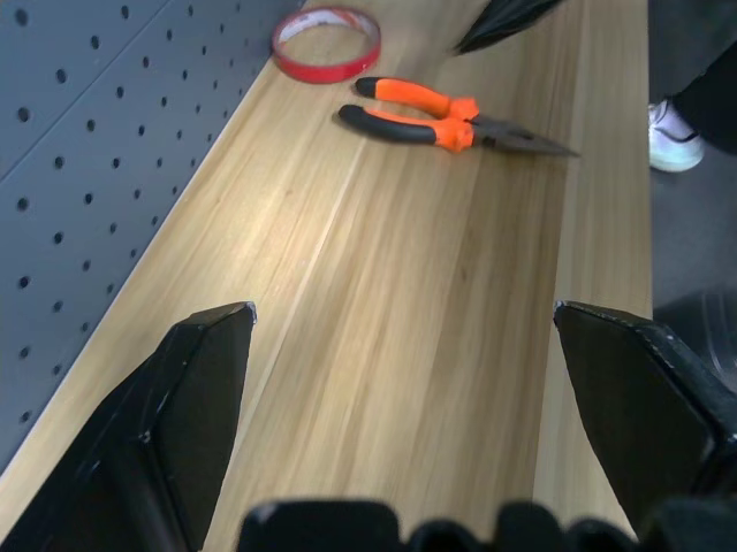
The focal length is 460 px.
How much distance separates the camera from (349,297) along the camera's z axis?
258mm

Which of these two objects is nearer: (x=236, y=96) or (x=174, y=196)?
(x=174, y=196)

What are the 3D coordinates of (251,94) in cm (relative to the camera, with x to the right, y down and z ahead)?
(-8.7, -13.7, 33.5)

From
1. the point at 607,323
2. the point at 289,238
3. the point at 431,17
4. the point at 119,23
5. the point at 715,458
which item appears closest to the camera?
the point at 715,458

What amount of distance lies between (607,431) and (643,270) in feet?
0.742

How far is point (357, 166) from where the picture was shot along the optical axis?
0.999 feet

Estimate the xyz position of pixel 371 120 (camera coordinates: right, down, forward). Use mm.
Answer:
(2, -108, 309)

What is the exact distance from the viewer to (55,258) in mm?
207

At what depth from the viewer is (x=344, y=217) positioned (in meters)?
0.284

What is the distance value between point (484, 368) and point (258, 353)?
12.0cm

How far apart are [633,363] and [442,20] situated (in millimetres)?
391

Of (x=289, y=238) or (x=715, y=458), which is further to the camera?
(x=289, y=238)

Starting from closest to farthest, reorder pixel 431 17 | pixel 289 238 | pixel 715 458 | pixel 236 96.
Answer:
pixel 715 458 < pixel 289 238 < pixel 236 96 < pixel 431 17

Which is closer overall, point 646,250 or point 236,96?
point 646,250

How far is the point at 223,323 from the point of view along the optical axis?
8.6 cm

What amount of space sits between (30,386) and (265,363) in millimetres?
109

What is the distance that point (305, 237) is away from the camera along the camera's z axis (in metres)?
0.276

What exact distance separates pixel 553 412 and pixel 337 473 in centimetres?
11.3

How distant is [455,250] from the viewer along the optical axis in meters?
0.275

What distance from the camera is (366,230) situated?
0.280 meters

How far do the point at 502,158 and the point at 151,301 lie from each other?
24.0 centimetres

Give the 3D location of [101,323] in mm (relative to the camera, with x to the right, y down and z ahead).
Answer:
(-145, 24, 245)

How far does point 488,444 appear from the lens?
0.223 meters
